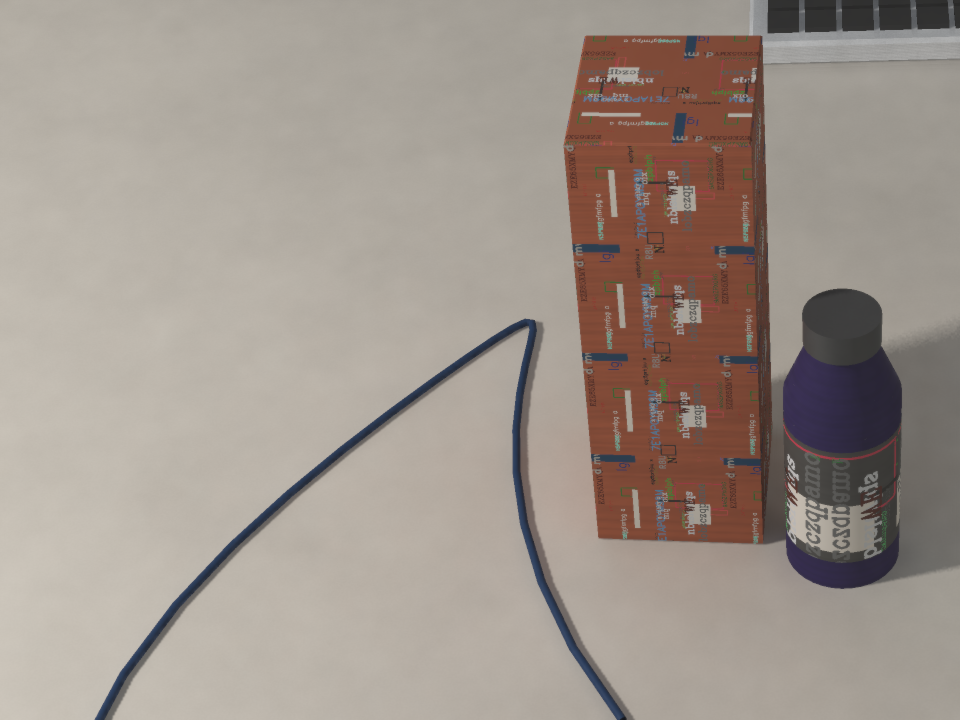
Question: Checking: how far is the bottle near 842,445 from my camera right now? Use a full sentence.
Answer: In this image, the depth of the bottle near 842,445 is roughly 97.1 centimetres.

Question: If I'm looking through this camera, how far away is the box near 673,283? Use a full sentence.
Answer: From where the picture was taken, the box near 673,283 is about 96.0 centimetres away.

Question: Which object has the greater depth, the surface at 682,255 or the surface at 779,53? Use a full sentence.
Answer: For the surface at 682,255 versus the surface at 779,53, the deeper object is the surface at 779,53.

